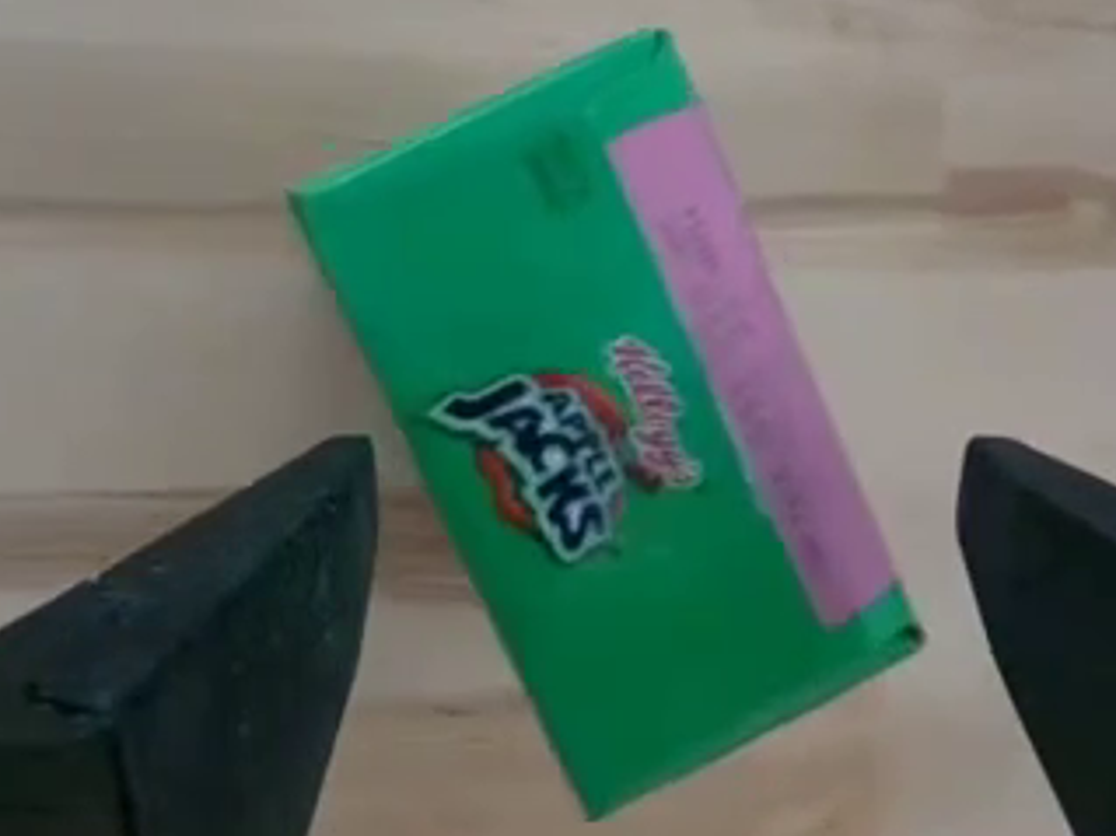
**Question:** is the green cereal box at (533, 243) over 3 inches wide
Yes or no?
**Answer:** no

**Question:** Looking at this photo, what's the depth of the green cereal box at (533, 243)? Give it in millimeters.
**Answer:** Looks like 112 millimeters.

